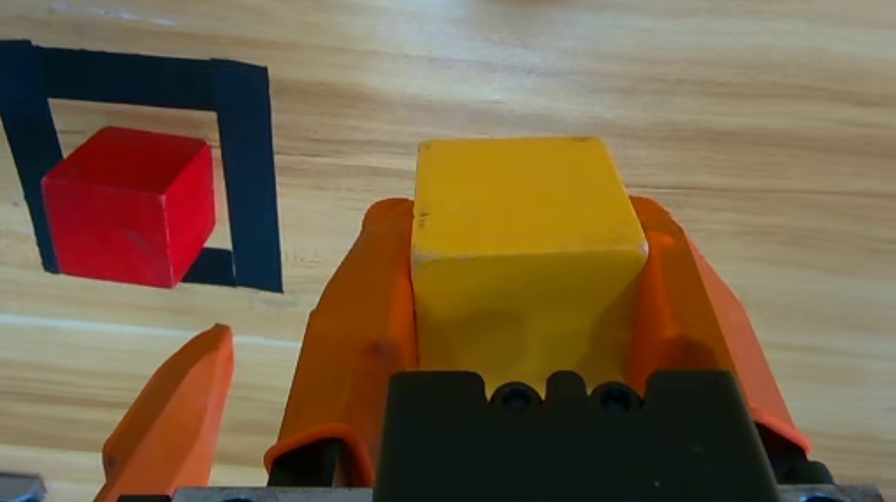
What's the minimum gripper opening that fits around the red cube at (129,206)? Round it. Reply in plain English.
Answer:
Edge to edge, the red cube at (129,206) spans 6 cm.
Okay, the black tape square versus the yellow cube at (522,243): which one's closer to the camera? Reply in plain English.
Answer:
Measured from the camera, the closer of the black tape square and the yellow cube at (522,243) is the yellow cube.
